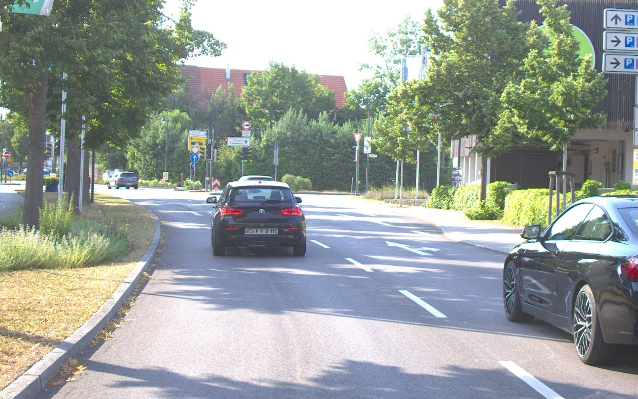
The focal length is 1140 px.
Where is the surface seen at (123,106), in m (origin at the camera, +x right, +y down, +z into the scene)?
(-6.06, -2.76, 35.61)

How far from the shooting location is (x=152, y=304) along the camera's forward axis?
44.8 feet

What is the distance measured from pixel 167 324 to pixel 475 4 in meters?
27.4

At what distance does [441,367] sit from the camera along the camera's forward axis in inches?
361

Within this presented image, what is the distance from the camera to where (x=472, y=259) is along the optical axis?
21689 mm

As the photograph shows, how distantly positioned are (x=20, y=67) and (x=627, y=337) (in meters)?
13.3

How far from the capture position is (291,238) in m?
20.9

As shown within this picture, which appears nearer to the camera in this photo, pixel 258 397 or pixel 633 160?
pixel 258 397

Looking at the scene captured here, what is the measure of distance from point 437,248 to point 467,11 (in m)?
15.4

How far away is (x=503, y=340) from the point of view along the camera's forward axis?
1082 centimetres

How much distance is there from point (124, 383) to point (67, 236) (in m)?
10.8

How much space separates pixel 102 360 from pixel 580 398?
13.2 ft

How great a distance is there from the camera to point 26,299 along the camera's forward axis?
12.5 m

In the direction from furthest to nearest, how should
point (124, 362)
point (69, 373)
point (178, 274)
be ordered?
point (178, 274) → point (124, 362) → point (69, 373)

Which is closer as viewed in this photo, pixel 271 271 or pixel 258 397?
pixel 258 397

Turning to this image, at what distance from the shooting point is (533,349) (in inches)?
406

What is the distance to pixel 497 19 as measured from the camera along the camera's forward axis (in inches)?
1554

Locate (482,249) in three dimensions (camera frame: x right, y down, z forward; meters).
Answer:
(3.62, 1.16, 24.85)

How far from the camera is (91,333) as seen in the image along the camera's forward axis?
10.3m

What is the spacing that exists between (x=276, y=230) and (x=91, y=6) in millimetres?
5696

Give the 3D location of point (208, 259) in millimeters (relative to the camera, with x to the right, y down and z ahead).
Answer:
(-1967, 1151, 20612)

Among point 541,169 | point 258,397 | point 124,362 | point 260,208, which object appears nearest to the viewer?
point 258,397

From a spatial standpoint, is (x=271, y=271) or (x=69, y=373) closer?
(x=69, y=373)
